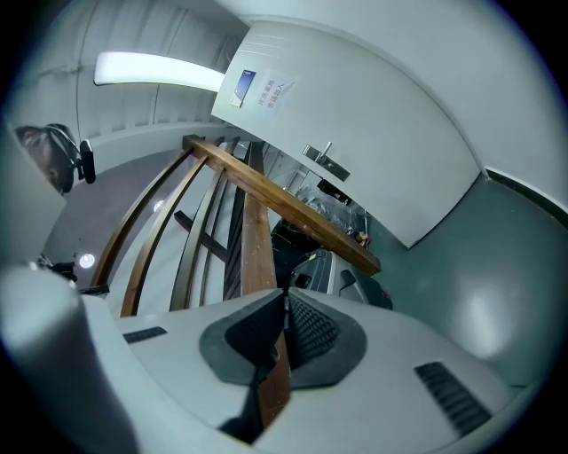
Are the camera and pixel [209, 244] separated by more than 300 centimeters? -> No
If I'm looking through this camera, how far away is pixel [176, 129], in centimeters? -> 93.7 centimeters
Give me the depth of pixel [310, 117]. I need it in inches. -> 27.9 inches
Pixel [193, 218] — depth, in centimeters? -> 212.6 centimeters
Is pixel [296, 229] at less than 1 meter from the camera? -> No
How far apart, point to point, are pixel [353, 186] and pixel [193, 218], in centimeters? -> 249.1 centimeters
